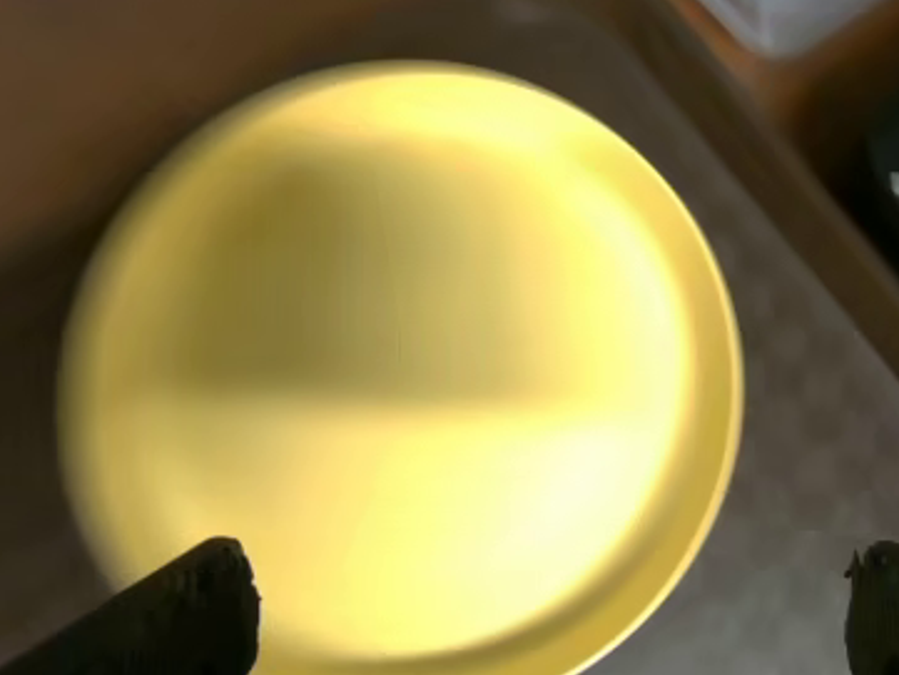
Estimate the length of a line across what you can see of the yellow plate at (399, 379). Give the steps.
True size: about 19.3 cm
Edge pixels: (154, 177), (653, 604)
Size in the image = sqrt((653 - 154)^2 + (604 - 177)^2) = 657 px
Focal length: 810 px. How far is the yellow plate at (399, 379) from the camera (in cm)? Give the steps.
Distance from the camera = focal length * true size / size in the image = 810 * 19.3 / 657 = 23.8 cm
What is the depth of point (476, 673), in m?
0.226
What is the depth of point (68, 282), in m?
0.251
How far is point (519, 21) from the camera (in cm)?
28.1
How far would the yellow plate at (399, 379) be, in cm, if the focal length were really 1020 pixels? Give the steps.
Distance from the camera = focal length * true size / size in the image = 1020 * 19.3 / 657 = 30.0 cm
